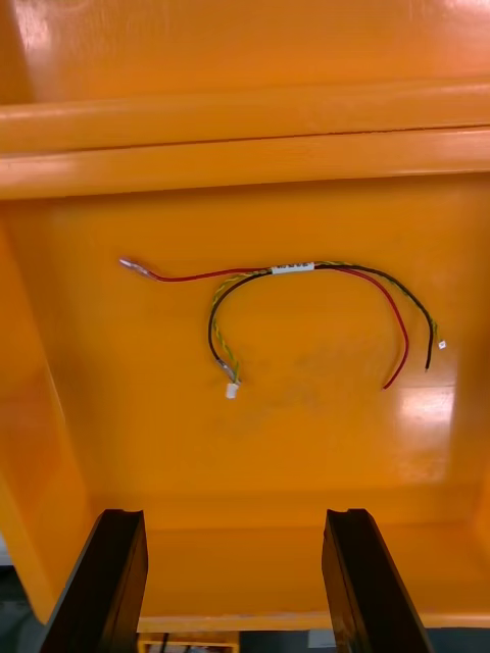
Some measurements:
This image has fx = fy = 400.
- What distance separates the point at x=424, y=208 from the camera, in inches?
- 8.4 inches
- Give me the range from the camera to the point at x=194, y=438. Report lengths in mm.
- 282 millimeters
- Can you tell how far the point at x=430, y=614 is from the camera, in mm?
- 267 millimeters
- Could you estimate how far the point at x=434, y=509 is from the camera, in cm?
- 31.5 centimeters
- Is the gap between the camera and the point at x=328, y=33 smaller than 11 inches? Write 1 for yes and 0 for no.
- 1
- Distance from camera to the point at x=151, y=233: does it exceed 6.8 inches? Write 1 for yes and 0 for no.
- 1
